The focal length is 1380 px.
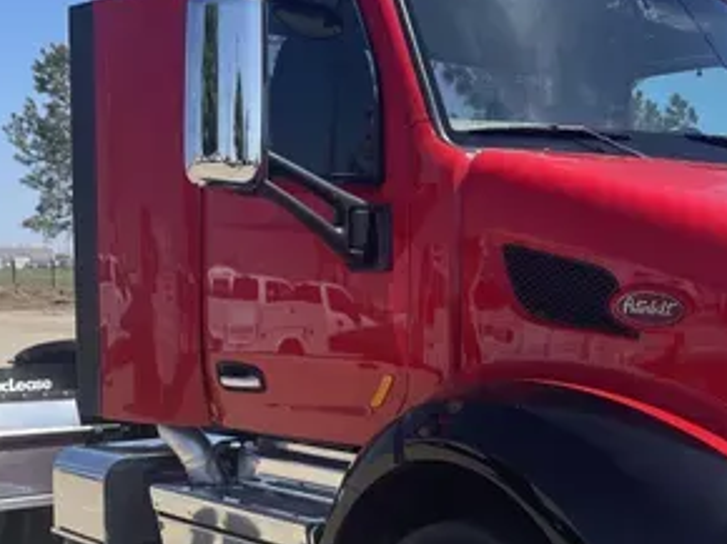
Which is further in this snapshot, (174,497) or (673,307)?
(174,497)

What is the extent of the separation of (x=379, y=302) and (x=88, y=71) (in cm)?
191

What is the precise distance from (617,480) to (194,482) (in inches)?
97.1

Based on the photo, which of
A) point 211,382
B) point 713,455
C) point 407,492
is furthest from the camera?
point 211,382

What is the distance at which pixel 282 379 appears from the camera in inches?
185

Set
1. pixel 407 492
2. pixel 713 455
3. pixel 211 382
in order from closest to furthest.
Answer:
pixel 713 455 → pixel 407 492 → pixel 211 382

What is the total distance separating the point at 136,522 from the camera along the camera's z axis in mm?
5475

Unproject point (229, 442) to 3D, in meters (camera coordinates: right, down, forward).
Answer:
(-0.50, 0.64, 5.21)

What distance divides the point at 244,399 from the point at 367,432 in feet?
2.38

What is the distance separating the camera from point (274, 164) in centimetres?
440

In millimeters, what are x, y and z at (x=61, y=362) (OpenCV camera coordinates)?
(-1569, 482, 7461)

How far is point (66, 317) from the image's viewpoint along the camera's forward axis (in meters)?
42.8

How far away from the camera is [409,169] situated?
4112mm

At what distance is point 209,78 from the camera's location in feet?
12.8

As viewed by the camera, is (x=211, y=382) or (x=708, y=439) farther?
(x=211, y=382)

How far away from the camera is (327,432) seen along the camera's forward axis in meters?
4.54

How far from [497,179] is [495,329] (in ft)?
1.39

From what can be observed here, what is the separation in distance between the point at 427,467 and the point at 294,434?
1.05 metres

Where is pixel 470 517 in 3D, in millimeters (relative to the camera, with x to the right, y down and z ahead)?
(282, 657, 3653)

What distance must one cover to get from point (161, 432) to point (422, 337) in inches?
65.5

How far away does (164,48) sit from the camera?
5.25 m

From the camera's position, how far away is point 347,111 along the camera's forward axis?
172 inches
